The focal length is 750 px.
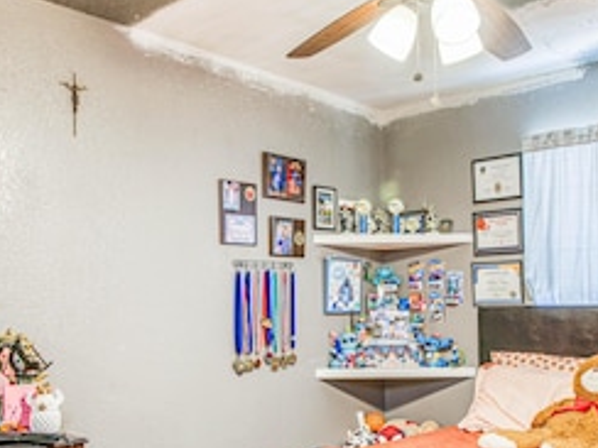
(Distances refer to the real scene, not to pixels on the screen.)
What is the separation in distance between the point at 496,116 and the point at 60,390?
281cm

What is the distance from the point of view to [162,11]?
132 inches

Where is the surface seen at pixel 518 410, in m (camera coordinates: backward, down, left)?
(-3.54, 0.92, -1.08)

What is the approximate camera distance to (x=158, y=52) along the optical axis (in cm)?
366

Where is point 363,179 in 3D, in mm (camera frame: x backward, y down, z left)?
(-4794, -261, -420)

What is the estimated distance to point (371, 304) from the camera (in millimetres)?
4653

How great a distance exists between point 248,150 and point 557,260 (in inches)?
69.4

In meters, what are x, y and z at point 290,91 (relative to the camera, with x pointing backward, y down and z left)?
(-4.33, -0.72, 0.04)

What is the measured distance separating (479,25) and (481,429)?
81.6 inches

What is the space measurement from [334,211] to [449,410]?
1376mm

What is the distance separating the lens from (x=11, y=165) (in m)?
3.09

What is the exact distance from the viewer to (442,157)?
4625mm

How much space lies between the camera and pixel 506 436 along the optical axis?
3.11 meters

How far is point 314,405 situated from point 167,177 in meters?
1.57

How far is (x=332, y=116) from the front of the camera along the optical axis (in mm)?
4608

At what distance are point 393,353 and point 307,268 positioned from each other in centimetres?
73

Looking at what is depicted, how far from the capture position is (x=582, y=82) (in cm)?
403

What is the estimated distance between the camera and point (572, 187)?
13.1ft
